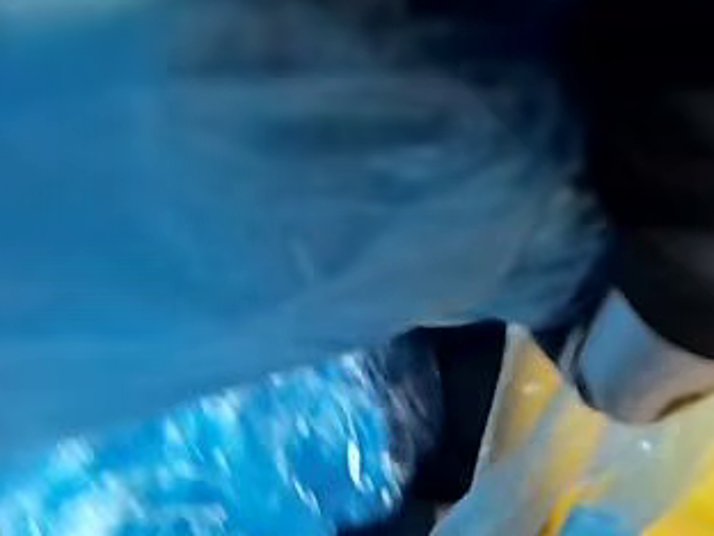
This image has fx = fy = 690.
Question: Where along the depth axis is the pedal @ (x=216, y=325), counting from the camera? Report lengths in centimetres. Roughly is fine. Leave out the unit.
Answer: Not found

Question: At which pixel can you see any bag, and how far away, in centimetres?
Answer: (x=74, y=218), 10 centimeters

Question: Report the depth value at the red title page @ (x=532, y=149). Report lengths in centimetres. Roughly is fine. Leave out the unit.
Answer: Not visible

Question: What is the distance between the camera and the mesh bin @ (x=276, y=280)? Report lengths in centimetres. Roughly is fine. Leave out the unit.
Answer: Not in this picture

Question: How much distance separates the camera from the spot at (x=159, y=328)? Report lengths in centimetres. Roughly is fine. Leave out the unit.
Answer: 10

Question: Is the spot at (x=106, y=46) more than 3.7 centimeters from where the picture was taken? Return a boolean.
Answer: True

